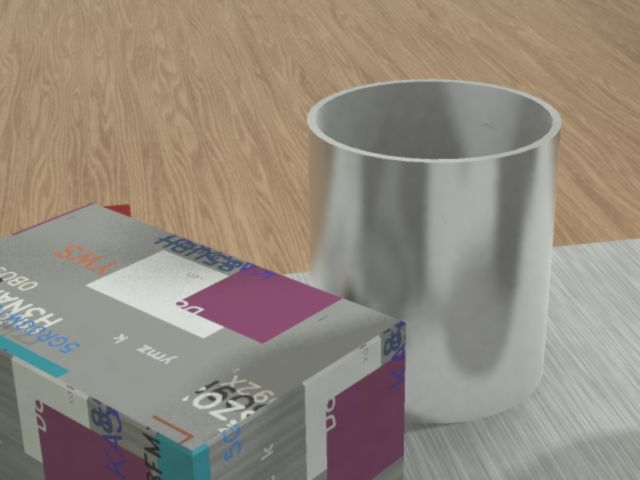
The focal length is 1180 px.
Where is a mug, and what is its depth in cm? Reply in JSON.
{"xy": [441, 231], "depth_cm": 39.6}
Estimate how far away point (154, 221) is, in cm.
251.7
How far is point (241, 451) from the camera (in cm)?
25.7
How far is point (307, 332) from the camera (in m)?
0.289
